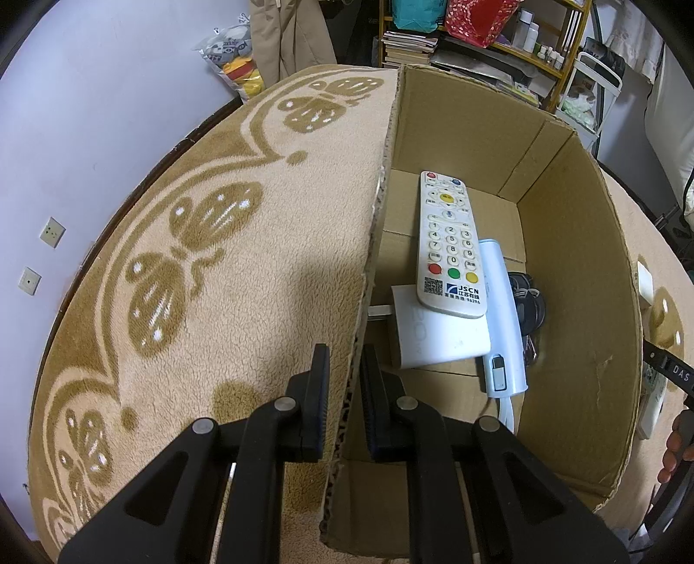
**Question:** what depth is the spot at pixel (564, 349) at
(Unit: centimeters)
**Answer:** roughly 13.0 centimeters

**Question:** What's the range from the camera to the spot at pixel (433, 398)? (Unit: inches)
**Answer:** roughly 6.3 inches

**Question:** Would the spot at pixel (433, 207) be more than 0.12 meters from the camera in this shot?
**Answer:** yes

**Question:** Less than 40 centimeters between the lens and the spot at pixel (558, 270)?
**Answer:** yes

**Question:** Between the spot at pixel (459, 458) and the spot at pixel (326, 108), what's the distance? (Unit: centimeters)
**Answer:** roughly 37.4 centimeters

